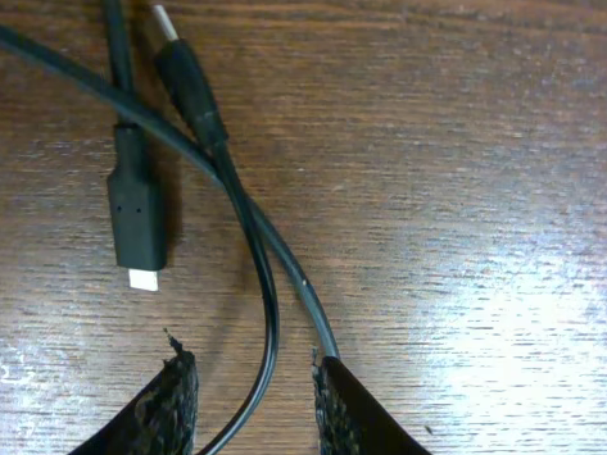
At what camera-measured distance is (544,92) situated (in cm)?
9.9

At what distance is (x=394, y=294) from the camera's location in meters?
0.116

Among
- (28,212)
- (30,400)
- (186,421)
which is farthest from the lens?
(30,400)

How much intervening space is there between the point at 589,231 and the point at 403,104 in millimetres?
61

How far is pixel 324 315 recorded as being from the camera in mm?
113

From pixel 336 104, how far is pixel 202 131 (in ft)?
0.101

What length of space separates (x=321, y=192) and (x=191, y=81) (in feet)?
0.129

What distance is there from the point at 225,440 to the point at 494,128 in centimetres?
11.6

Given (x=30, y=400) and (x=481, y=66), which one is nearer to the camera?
(x=481, y=66)

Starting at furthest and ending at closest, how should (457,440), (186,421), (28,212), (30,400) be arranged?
(457,440)
(30,400)
(28,212)
(186,421)

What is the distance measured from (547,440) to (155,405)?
0.135 meters

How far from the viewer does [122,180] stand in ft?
0.297

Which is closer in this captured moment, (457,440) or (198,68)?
(198,68)

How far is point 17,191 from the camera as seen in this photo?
9.5cm

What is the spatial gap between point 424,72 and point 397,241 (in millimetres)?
41

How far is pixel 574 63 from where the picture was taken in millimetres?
97

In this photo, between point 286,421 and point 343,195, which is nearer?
point 343,195

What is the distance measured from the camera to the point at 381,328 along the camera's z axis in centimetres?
12.0

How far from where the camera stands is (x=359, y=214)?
0.348 ft

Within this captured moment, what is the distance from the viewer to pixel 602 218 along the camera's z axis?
0.113 meters

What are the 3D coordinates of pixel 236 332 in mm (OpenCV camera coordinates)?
(-19, 30, 116)

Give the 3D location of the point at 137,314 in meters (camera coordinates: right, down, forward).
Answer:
(-0.046, 0.024, 0.111)

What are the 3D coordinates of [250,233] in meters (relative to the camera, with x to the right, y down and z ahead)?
(-0.013, 0.002, 0.099)
